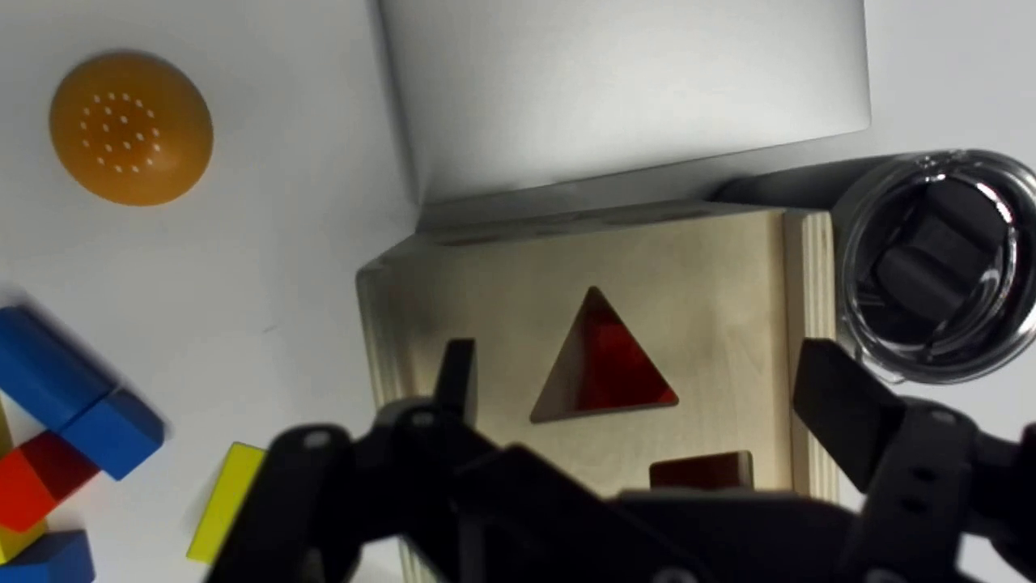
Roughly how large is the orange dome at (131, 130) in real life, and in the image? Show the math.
Real size: about 6.8 cm
Opposite edges: (131, 53), (131, 205)
Size in the image = 205 - 53 = 152 px
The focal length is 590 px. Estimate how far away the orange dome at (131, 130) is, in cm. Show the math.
Depth = focal length * real size / size in the image = 590 * 6.8 / 152 = 26.4 cm
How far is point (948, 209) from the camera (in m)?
0.19
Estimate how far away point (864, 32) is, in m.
0.29
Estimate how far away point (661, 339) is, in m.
0.18
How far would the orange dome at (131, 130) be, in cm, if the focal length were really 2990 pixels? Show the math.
Depth = focal length * real size / size in the image = 2990 * 6.8 / 152 = 133.8 cm
